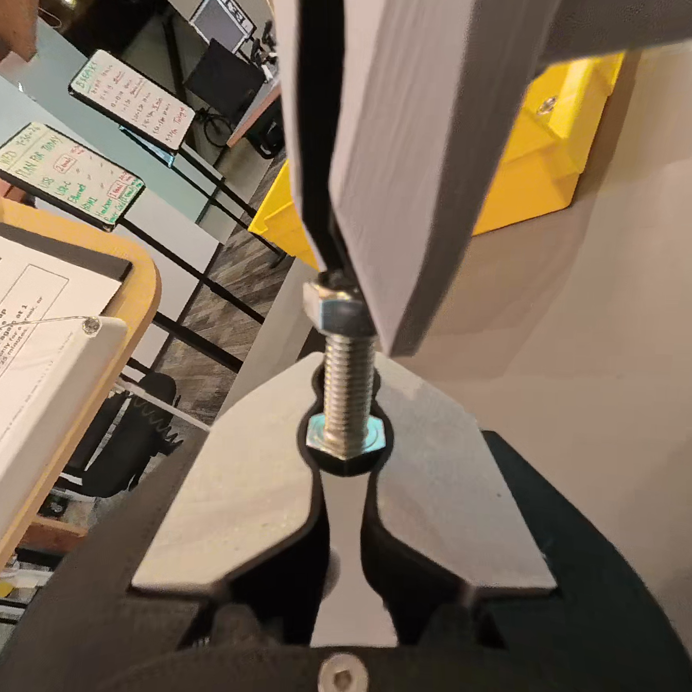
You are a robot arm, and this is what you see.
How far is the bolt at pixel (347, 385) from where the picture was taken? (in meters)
Looks like 0.078 m.

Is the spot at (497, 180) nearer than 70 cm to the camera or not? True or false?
True.

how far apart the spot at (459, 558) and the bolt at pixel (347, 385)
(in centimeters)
I get 3.5 cm.

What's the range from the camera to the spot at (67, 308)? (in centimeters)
The camera is 30.0 cm from the spot at (67, 308).

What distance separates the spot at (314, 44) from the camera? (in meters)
Close to 0.072 m.

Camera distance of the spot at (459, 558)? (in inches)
Its depth is about 2.5 in.

